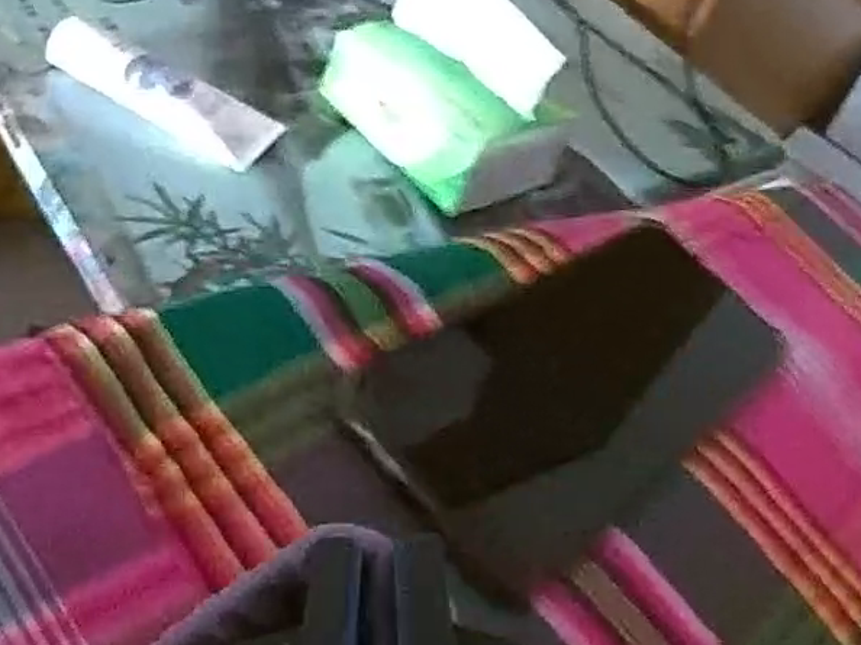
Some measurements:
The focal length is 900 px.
Would a finger opening of 40 mm be too small for the dark phone?
A: No
B: Yes
=> B
To be centred horizontally in the shot, must the dark phone move to the right or to the left?
A: right
B: left
=> B
